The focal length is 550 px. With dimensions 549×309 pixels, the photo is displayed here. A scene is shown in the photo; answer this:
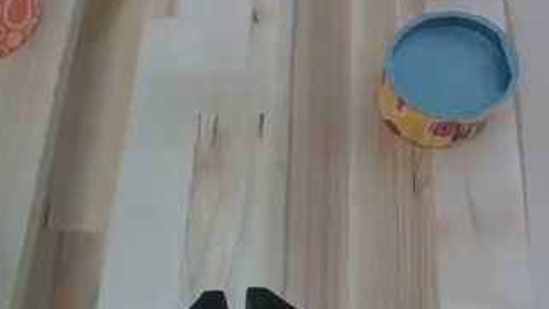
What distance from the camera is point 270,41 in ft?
1.17

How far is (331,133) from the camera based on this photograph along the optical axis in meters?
0.33

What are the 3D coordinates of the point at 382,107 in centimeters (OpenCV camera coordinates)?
(5.8, -2.5, 32.6)

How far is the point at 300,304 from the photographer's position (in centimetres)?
28.3

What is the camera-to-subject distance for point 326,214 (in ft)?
1.00

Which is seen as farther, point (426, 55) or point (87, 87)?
point (87, 87)

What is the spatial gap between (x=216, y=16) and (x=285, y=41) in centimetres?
5.0

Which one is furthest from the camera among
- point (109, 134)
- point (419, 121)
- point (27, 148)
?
point (109, 134)

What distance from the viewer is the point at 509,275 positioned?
0.29 meters

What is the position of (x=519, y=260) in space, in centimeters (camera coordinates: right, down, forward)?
(12.1, 5.4, 29.4)

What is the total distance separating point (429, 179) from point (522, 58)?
94 mm

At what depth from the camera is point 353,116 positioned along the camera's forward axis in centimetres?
33.2

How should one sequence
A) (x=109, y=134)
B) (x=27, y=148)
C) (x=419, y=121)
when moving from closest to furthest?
(x=27, y=148)
(x=419, y=121)
(x=109, y=134)

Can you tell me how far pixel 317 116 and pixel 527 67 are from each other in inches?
4.76

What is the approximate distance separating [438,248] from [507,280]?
0.04 meters

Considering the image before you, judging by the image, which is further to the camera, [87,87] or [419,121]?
[87,87]

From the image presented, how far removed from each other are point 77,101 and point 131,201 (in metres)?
0.08

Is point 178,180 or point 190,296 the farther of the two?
point 178,180

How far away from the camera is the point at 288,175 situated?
316 mm

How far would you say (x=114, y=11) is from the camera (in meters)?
0.37

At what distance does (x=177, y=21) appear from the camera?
36.6 centimetres

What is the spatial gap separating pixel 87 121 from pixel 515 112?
9.74 inches

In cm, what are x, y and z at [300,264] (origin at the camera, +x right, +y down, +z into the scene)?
(1.3, 5.8, 29.3)
